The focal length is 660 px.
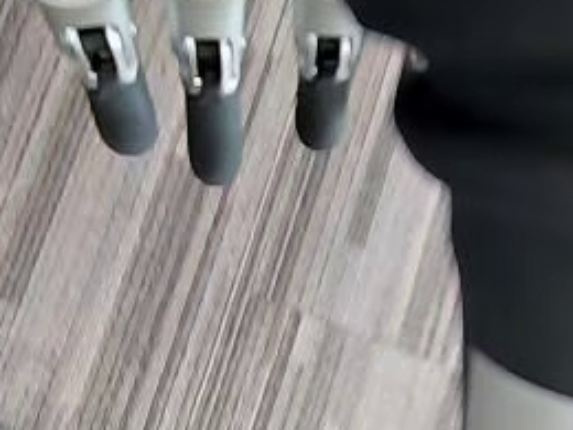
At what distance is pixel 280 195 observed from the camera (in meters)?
0.68

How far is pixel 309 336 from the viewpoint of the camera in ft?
2.22

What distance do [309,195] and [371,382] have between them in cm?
21.1

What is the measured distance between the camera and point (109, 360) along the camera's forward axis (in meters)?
0.59

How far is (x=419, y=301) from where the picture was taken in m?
0.74

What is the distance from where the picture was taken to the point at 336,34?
15.4cm

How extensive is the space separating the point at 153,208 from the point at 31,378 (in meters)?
0.18

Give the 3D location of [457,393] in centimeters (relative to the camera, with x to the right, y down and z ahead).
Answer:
(19.7, 20.6, 75.7)

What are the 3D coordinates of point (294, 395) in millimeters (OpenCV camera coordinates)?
(7, 184, 662)

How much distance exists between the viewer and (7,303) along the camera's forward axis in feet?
1.83

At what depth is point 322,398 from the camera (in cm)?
67.7

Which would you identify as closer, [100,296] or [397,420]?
[100,296]

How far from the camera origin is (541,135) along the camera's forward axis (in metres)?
0.06

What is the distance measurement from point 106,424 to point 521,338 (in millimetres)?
568

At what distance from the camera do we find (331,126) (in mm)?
184

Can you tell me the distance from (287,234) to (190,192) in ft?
0.35

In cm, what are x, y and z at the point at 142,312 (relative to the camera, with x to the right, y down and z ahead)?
(-13.3, 8.9, 60.6)

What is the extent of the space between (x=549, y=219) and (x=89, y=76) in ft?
0.43

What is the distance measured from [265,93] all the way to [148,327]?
25.9cm

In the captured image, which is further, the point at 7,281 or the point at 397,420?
the point at 397,420
